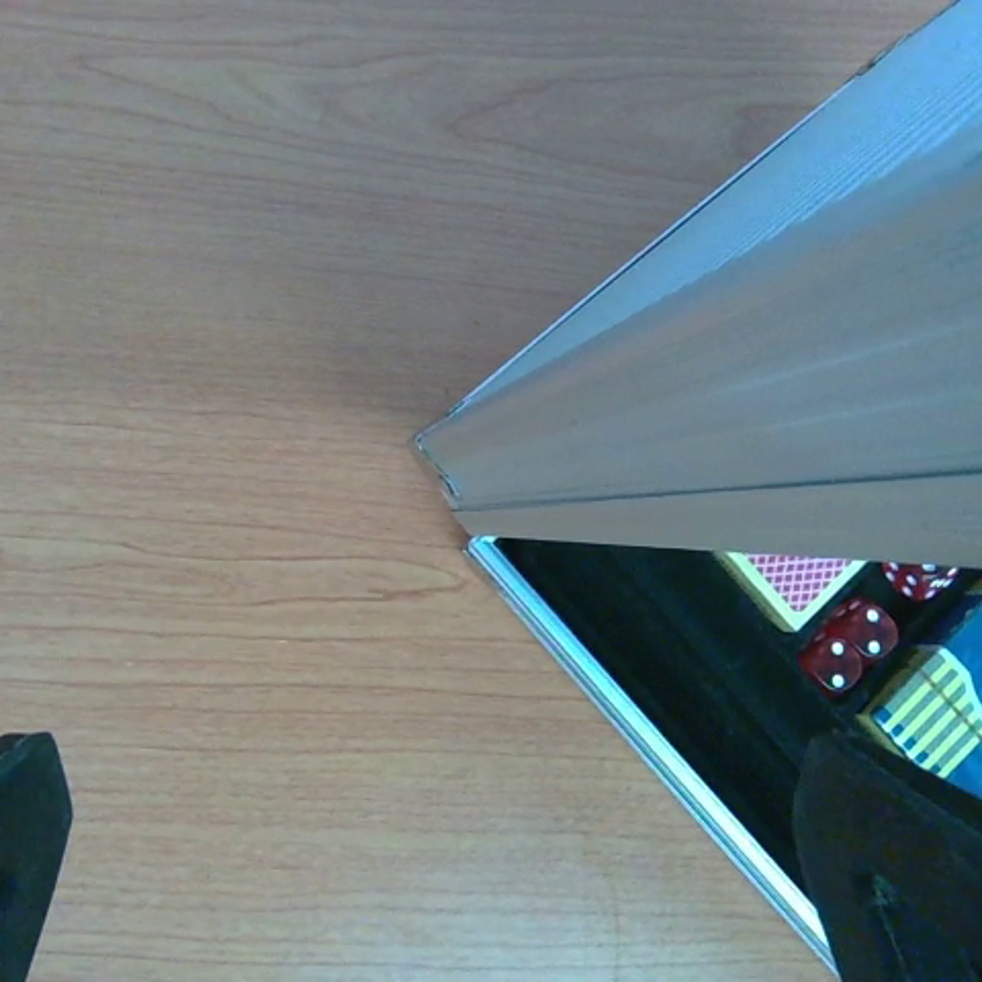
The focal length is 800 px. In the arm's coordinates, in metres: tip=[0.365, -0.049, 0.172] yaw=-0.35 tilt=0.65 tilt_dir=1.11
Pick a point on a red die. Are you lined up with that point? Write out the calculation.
Red die: pixel (921, 582)
Where the gripper would land if it went straight down: (389, 714)
Offset right in the image ≈ 0.166 m
Offset up in the image ≈ 0.041 m
Image right, in the arm's axes = (cos(yaw), sin(yaw)) = (cos(-0.35), sin(-0.35)) = (0.939, -0.343)
Image up, in the arm's axes = (-sin(yaw), cos(yaw)) = (0.343, 0.939)
Move = offset right × image right + offset up × image up = 0.166 × (0.939, -0.343) + 0.041 × (0.343, 0.939) = (0.170, -0.018) m
New position = tip + move = (0.365, -0.049) + (0.170, -0.018) = (0.535, -0.067) m
Distance to move = √(0.170² + (-0.018)²) = 0.171 m
Lined up (within 0.02 m)? 0.171 ≥ 0.02, so no
